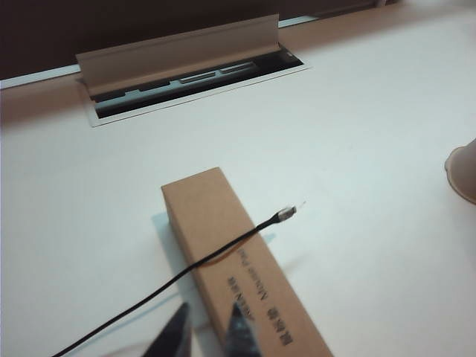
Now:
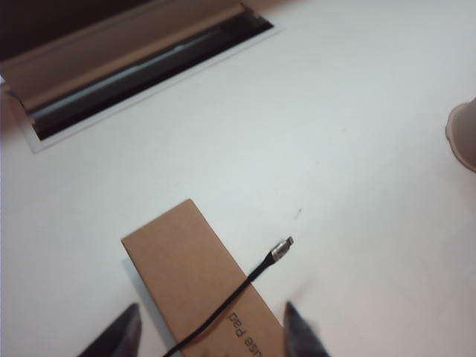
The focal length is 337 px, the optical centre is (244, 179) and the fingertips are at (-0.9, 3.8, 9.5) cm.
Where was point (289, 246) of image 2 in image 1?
[293, 213]
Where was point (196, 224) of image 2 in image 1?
[221, 185]
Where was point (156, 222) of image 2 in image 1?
[190, 178]
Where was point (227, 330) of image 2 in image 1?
[235, 260]
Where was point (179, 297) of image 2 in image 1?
[200, 232]
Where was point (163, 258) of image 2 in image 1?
[191, 203]
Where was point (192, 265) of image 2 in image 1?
[213, 211]
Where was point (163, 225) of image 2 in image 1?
[195, 181]
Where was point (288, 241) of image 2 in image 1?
[292, 209]
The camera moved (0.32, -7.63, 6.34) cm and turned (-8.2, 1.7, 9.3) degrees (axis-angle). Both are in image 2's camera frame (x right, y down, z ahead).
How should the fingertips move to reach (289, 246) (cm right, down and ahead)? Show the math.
In image 1: (293, 213)
Lens distortion: small
Corrected for the turn = (293, 213) rotated by (8.2, -1.7, -9.3) degrees = (284, 157)
Parallax in y = 157 - 246 = -89 px
Pixels from centre = 157 - 179 = -22 px
Depth = (focal length * move down - pixels from centre * move ahead) / parallax = (337 * (-7.63) - (-22) * 6.34) / (-89) = (-2571.31 - (-139.48)) / (-89) = -2431.83 / (-89) = 27.3 cm
Right of the camera = (x - centre x) * depth / focal length = (289 - 244) * 27.3 / 337 = 3.6 cm
Down from the camera = (y - centre y) * depth / focal length = (246 - 179) * 27.3 / 337 = 5.4 cm
Offset = (right, down, depth) - fingertips = (3.6, 5.4, 27.3) - (-0.9, 3.8, 9.5) = (4.5, 1.6, 17.8) cm
Between the fingers? no
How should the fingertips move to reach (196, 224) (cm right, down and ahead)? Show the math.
In image 1: (221, 185)
Lens distortion: small
Corrected for the turn = (221, 185) rotated by (8.2, -1.7, -9.3) degrees = (208, 141)
Parallax in y = 141 - 224 = -83 px
Pixels from centre = 141 - 179 = -38 px
Depth = (focal length * move down - pixels from centre * move ahead) / parallax = (337 * (-7.63) - (-38) * 6.34) / (-83) = (-2571.31 - (-240.92)) / (-83) = -2330.39 / (-83) = 28.1 cm
Right of the camera = (x - centre x) * depth / focal length = (196 - 244) * 28.1 / 337 = -4.0 cm
Down from the camera = (y - centre y) * depth / focal length = (224 - 179) * 28.1 / 337 = 3.8 cm
Offset = (right, down, depth) - fingertips = (-4.0, 3.8, 28.1) - (-0.9, 3.8, 9.5) = (-3.1, 0.0, 18.6) cm
Between the fingers? no
